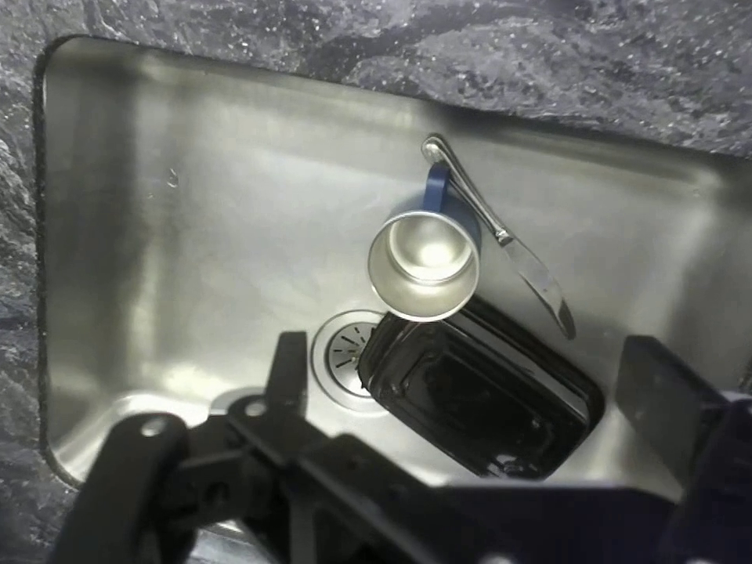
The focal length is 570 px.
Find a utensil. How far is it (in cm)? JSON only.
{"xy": [435, 150], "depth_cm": 50.5}
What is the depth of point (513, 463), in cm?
53.5
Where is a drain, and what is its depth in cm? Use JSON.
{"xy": [338, 343], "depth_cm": 59.0}
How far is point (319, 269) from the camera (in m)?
0.568
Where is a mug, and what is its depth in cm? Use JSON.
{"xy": [425, 245], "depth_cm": 53.6}
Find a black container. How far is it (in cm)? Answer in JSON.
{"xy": [464, 374], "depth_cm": 52.1}
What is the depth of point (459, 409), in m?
0.531
